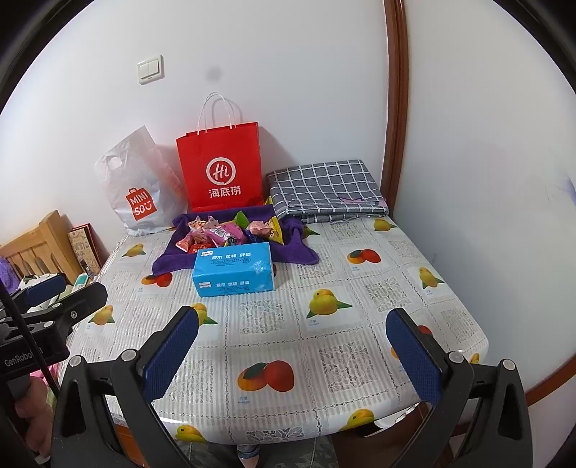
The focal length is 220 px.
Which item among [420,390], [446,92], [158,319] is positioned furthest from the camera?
[446,92]

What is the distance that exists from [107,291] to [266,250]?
433mm

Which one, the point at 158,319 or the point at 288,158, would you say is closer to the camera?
the point at 158,319

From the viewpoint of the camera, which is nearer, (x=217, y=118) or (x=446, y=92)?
(x=446, y=92)

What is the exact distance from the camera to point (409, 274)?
0.44 meters

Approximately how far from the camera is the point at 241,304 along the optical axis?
40.2cm

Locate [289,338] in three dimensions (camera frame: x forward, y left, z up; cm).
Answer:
(34.0, 0.6, -15.2)

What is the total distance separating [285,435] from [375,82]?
36.55 inches

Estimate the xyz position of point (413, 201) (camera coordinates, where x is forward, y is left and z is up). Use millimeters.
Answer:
(687, -424, 155)

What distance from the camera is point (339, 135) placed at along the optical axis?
679 mm

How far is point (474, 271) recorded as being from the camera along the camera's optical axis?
444 mm

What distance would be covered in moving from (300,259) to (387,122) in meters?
0.60

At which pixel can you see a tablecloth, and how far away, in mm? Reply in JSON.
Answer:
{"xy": [335, 346], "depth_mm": 325}

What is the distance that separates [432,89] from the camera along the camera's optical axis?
438 mm

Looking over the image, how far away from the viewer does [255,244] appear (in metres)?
0.46

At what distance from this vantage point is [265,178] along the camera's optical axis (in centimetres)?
72.5

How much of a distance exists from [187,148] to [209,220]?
0.703 feet

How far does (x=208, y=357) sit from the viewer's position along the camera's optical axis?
1.008ft
